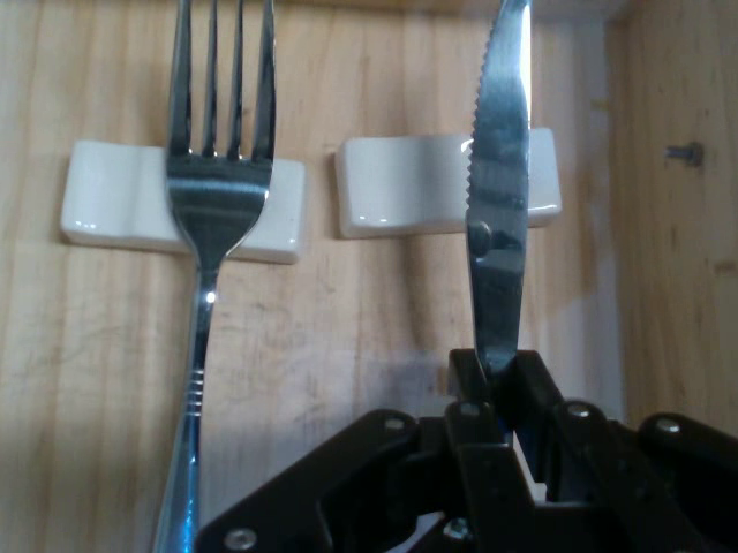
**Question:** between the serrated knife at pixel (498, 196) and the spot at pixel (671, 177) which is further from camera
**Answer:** The spot at pixel (671, 177).

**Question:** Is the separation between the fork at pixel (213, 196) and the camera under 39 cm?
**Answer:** Yes.

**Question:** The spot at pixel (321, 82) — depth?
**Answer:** Around 24.9 cm.

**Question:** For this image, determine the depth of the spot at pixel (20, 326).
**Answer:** Around 22.3 cm.

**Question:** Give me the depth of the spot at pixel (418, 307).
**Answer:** Around 23.9 cm.

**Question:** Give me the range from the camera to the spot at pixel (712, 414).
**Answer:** Around 20.3 cm.

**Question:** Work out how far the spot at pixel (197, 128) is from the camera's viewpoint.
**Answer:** Around 21.8 cm.

